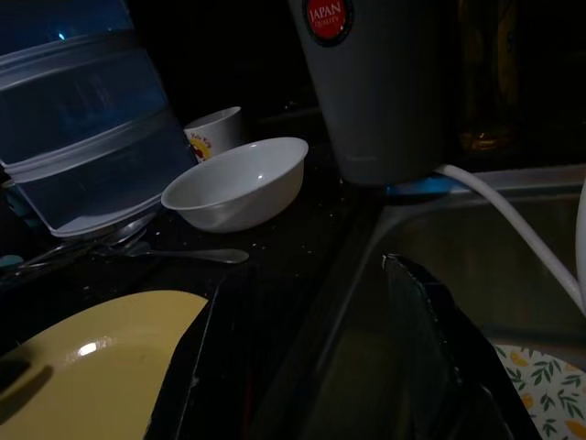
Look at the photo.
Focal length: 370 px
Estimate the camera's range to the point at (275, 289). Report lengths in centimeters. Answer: 27.5 cm
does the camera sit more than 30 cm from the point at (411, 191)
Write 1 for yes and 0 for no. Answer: 1
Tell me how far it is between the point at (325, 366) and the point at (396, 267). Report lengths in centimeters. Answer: 16.7 cm
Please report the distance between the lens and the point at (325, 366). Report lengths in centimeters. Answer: 24.3 cm
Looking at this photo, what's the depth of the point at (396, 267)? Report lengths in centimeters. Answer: 10.1 cm
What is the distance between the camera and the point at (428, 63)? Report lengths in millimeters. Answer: 316 mm
